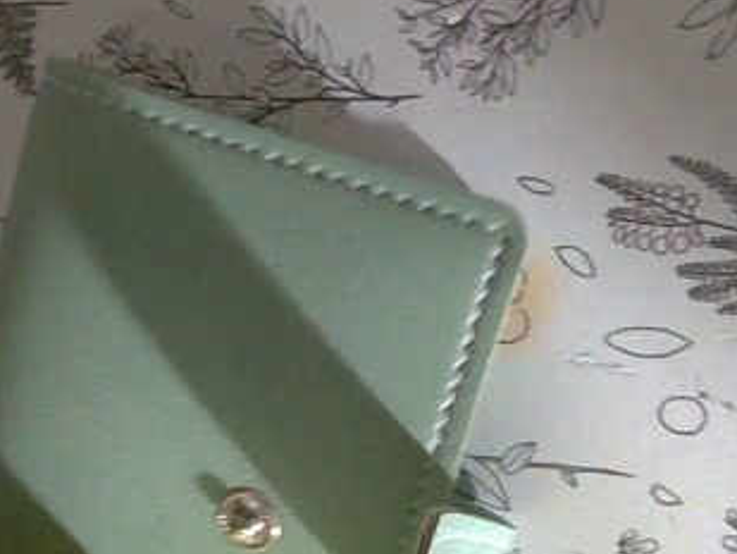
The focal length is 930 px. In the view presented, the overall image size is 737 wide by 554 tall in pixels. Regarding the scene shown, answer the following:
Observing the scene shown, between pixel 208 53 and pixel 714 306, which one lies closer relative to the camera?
pixel 714 306

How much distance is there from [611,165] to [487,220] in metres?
0.02

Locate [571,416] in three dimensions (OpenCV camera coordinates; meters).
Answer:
(0.029, 0.020, 0.133)

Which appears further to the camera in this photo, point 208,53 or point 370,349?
point 208,53

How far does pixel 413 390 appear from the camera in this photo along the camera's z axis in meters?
0.12

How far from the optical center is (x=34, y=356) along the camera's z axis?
139 millimetres

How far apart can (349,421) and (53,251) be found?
0.164ft

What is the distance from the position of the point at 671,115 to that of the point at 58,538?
4.23 inches

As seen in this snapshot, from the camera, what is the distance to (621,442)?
0.430 feet

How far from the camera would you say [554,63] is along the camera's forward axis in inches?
5.14

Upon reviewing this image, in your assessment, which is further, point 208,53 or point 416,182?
point 208,53

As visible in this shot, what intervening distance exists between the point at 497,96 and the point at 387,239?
0.03 meters

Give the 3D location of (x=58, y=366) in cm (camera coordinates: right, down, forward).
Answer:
(-4.5, 1.3, 13.8)

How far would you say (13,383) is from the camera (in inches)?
5.53

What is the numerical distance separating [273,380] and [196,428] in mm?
14

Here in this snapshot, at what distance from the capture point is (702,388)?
127 mm

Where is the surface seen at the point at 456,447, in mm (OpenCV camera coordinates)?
(12, 22, 122)

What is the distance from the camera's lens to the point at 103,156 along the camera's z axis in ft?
0.44

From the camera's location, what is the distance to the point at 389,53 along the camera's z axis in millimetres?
138

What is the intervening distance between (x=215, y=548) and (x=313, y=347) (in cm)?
3.3

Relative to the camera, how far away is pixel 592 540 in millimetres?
133
